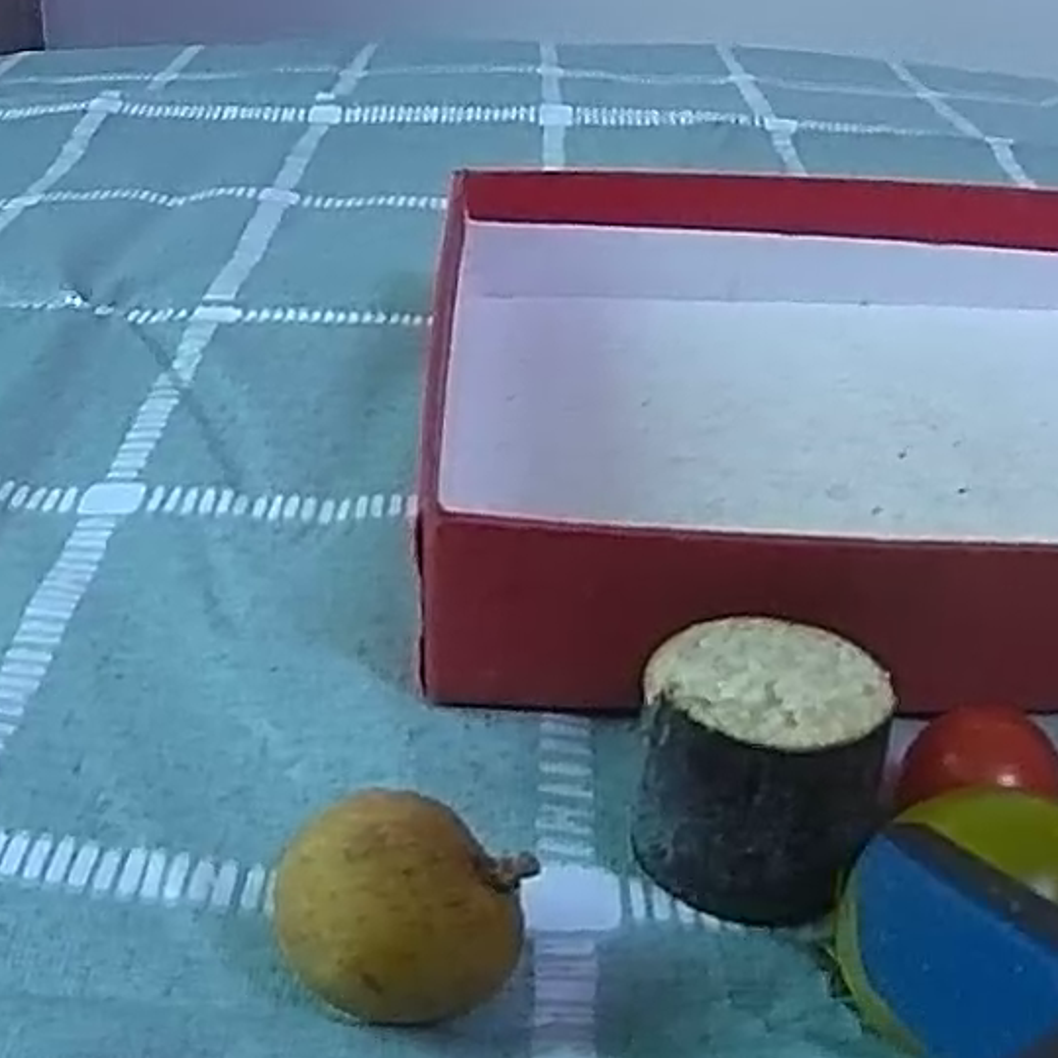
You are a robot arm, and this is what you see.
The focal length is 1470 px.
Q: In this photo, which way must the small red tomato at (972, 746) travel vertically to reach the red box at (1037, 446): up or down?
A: Up
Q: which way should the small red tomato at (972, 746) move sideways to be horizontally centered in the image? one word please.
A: Left
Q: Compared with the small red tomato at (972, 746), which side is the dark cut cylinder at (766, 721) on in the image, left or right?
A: Left
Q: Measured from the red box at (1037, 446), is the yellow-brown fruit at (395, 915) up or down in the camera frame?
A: Down
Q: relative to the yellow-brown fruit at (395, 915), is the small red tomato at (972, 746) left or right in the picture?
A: Right
